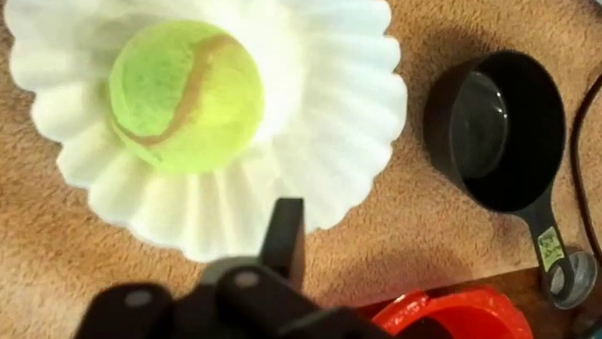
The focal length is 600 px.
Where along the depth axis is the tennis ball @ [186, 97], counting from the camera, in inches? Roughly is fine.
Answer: 9 inches.
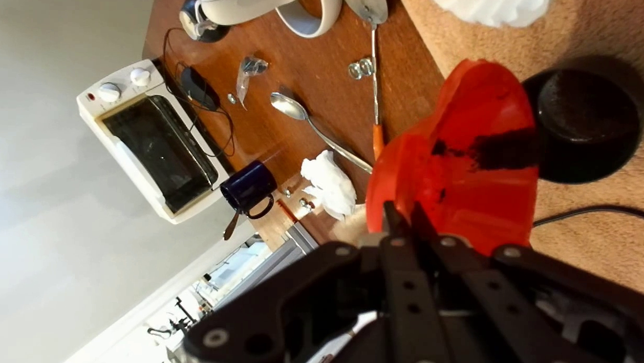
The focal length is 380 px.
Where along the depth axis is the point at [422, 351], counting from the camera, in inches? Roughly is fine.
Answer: 3 inches.
